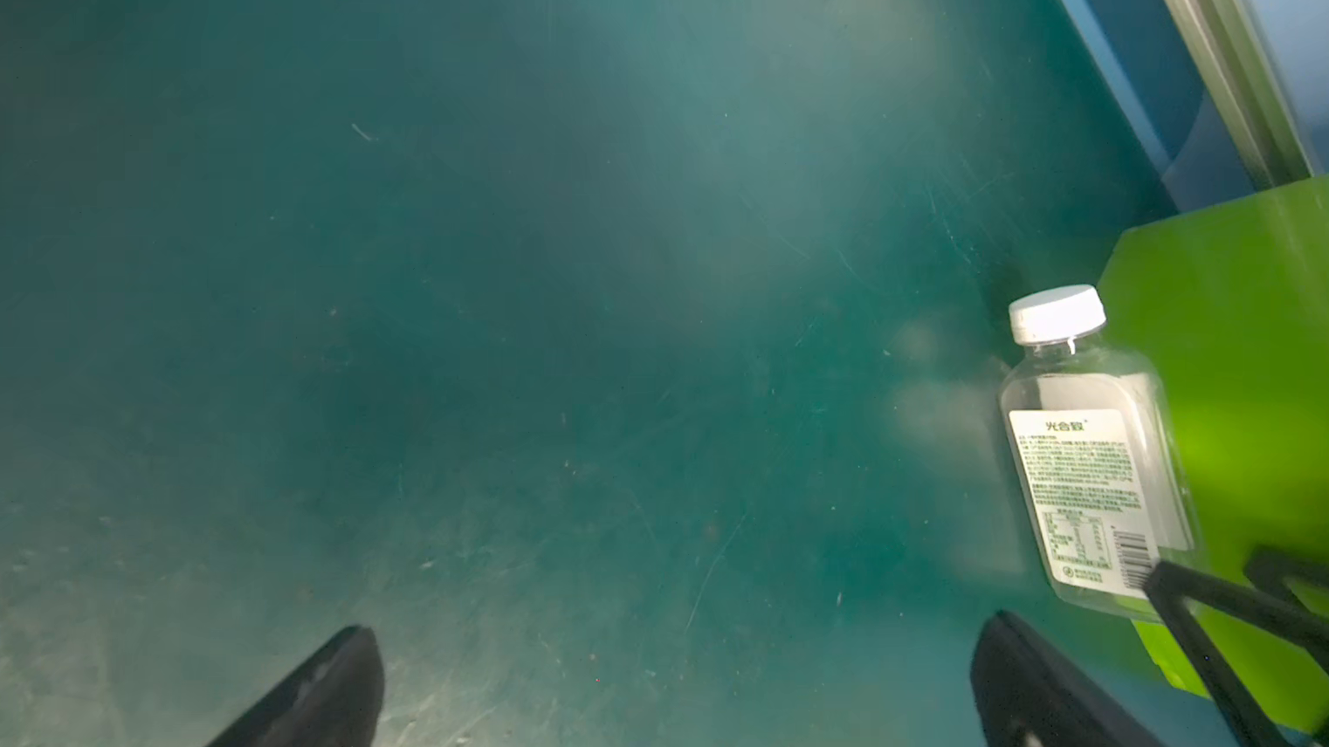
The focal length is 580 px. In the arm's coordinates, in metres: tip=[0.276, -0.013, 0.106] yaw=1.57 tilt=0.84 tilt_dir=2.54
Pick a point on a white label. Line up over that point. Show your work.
White label: at (1084, 487)
Going straight down, the gripper lands at: (490, 541)
Gap right in the picture ≈ 0.277 m
Gap up in the picture ≈ 0.002 m
Picture right, in the arm's axes = (cos(yaw), sin(yaw)) = (cos(1.57), sin(1.57)) = (0.001, 1.000)
Picture up, in the arm's axes = (-sin(yaw), cos(yaw)) = (-1.000, 0.001)
Move = gap right * picture right + gap up * picture up = 0.277 * (0.001, 1.000) + 0.002 * (-1.000, 0.001) = (-0.002, 0.277) m
Goal = tip + move = (0.276, -0.013) + (-0.002, 0.277) = (0.274, 0.264) m
Distance to move = sqrt((-0.002)^2 + 0.277^2) = 0.277 m
Already lined up (within 0.02 m)? 0.277 >= 0.02, so no
